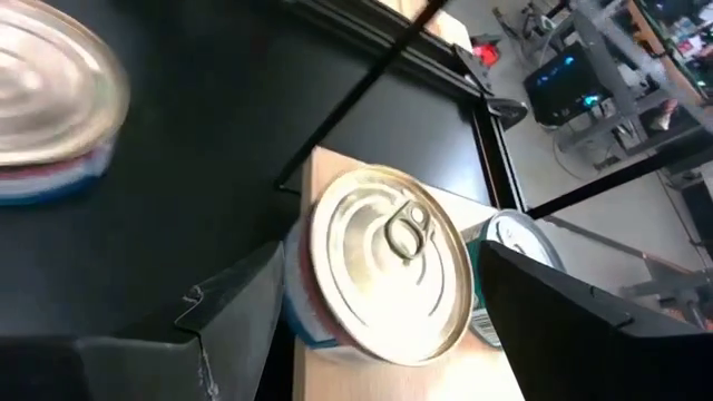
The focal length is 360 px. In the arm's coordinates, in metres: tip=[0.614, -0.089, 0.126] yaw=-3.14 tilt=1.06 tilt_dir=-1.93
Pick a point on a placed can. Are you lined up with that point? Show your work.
Placed can: pixel (379, 267)
Where the gripper would land if lowered vertically: (332, 292)
Gap right in the image ≈ 0.020 m
Gap up in the image ≈ 0.014 m
Image right, in the arm's axes = (cos(yaw), sin(yaw)) = (cos(-3.14), sin(-3.14)) = (-1.000, -0.002)
Image up, in the arm's axes = (-sin(yaw), cos(yaw)) = (0.002, -1.000)
Move = gap right × image right + gap up × image up = 0.020 × (-1.000, -0.002) + 0.014 × (0.002, -1.000) = (-0.020, -0.014) m
Target = tip + move = (0.614, -0.089) + (-0.020, -0.014) = (0.594, -0.103) m
Length of the move = √((-0.020)² + (-0.014)²) = 0.024 m
Lined up (within 0.02 m)? 0.024 ≥ 0.02, so no
